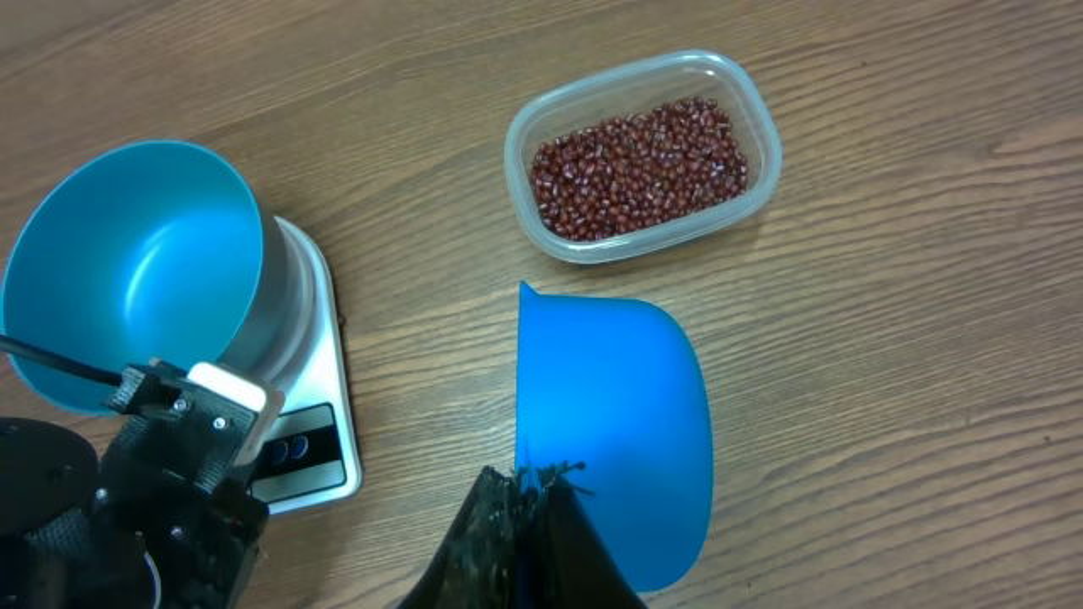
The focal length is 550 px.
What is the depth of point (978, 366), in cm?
34.3
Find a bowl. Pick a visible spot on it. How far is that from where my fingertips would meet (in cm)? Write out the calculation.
Where the fingertips would meet: at (535, 502), depth ≈ 9.5 cm
Bowl: at (633, 87), depth ≈ 35.4 cm
Ahead = object depth - fingertip depth = 35.4 - 9.5 = 25.9 cm
Right of the fingertips ≈ 6.3 cm
Down from the fingertips ≈ -17.3 cm
Total distance = √(ahead² + right² + down²) = √(25.9² + 6.3² + (-17.3)²) = 31.8 cm
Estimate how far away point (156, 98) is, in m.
0.479
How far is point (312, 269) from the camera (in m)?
0.388
